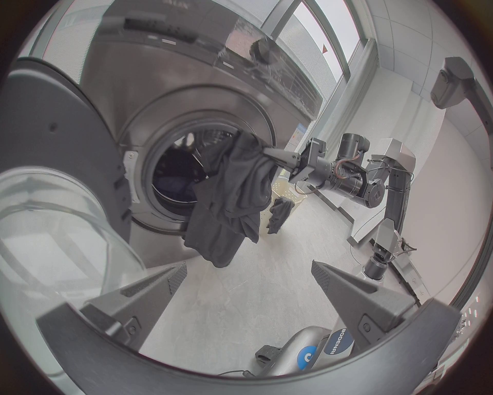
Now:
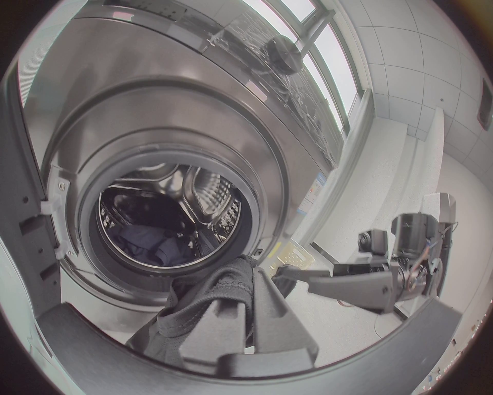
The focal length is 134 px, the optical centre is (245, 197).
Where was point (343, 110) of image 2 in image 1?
[343, 57]
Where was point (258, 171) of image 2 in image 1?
[252, 128]
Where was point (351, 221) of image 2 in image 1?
hidden
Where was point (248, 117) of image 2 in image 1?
[243, 97]
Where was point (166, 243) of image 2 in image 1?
[190, 185]
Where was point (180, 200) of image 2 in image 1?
[193, 153]
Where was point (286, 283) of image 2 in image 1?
[282, 211]
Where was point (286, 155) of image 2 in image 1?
[270, 116]
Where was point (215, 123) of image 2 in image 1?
[224, 103]
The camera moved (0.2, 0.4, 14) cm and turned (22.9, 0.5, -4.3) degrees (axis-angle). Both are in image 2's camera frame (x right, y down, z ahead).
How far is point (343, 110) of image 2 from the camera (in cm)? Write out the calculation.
Same point in image 1: (343, 57)
Lens distortion: too large to triangulate
Estimated depth: about 135.9 cm
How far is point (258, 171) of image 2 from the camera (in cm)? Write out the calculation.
Same point in image 1: (252, 128)
Lens distortion: too large to triangulate
Estimated depth: about 20.9 cm
